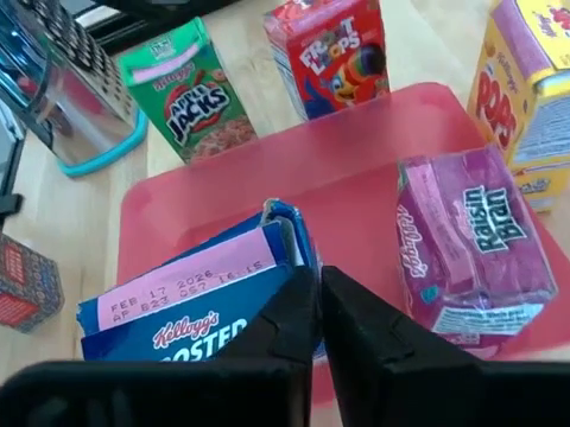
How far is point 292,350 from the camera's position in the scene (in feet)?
0.199

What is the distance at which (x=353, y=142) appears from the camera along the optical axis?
11.76 inches

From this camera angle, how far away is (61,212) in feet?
1.333

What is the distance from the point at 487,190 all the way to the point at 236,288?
113 mm

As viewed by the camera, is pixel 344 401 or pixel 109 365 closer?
pixel 109 365

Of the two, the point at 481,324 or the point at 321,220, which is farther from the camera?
the point at 321,220

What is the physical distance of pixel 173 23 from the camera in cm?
53.2

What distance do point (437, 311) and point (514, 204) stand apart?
0.054 metres

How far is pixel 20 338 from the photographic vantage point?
33.4cm

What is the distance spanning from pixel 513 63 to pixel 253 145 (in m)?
0.169

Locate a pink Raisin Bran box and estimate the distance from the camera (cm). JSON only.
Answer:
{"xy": [475, 256], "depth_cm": 14.7}

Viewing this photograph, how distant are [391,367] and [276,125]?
0.346m

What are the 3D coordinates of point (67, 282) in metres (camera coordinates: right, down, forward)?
(-0.204, 0.065, 0.353)

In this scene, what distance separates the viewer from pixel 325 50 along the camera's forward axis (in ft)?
0.888

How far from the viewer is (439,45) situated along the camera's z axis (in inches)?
14.90

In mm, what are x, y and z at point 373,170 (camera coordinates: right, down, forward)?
(74, -36, 324)

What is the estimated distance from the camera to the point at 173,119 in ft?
1.036

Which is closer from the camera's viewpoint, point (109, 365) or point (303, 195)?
point (109, 365)
